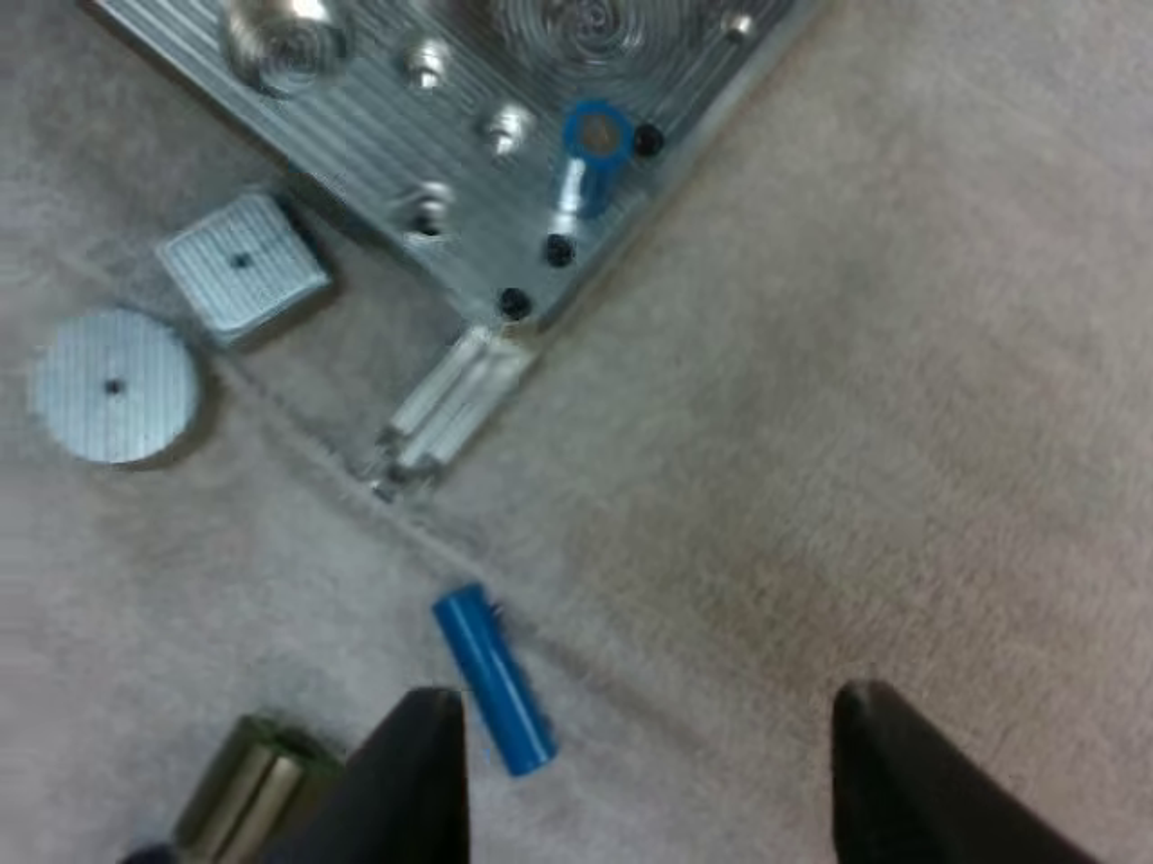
Q1. xyz of the blue cylinder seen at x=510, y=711 relative to the camera, in cm, axes x right, y down, z forward.
A1. (-2.7, 8.8, 36.9)

Q2. Roughly where is the round disc relative to the camera, in cm? Use x right, y down, z forward for the axes and give x, y, z.
A2. (-15.0, -1.7, 34.7)

